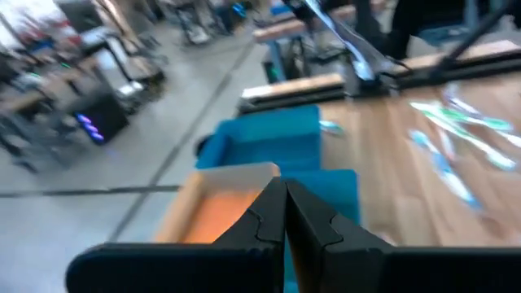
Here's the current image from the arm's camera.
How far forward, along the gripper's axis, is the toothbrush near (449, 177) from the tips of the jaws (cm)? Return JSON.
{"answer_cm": 28.1}
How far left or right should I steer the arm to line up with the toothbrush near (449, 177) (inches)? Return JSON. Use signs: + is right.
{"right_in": 11.4}
